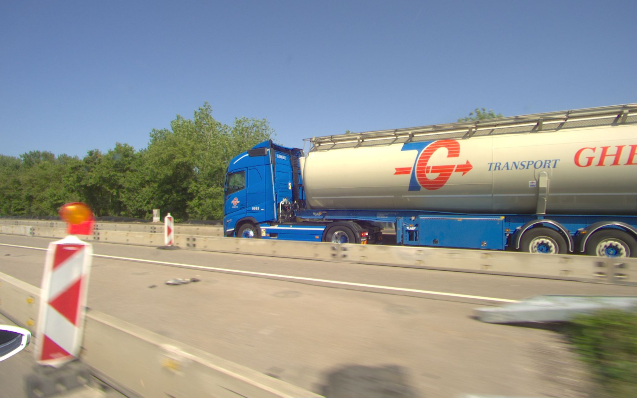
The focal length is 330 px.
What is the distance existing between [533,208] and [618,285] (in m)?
2.54

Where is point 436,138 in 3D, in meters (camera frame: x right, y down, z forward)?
(3.41, -1.86, 9.49)

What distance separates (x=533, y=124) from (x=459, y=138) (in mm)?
1805

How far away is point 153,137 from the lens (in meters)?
35.7

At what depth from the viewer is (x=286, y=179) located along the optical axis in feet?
37.6

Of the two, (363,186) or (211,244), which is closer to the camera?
(363,186)

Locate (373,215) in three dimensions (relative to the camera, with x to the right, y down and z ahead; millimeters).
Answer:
(1765, 332, 10466)

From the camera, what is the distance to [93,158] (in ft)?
131

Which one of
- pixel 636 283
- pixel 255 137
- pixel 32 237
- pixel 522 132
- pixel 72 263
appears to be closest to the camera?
pixel 72 263

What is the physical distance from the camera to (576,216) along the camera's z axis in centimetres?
803

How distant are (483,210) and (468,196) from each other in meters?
0.65

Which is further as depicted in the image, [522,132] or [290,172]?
[290,172]

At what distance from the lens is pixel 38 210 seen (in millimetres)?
50594

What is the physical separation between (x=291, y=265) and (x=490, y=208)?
5652 millimetres

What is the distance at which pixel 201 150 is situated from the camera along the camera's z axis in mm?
34633

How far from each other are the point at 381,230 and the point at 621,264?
5.80 metres

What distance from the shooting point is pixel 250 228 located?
494 inches

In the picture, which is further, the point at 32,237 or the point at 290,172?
the point at 32,237

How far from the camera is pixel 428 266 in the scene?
811 cm

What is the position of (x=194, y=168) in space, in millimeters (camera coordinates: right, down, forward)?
(-12226, -3449, 32086)

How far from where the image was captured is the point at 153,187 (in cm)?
3945

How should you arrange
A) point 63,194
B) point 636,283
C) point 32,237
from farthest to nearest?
1. point 63,194
2. point 32,237
3. point 636,283

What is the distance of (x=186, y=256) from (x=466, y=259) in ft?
26.9
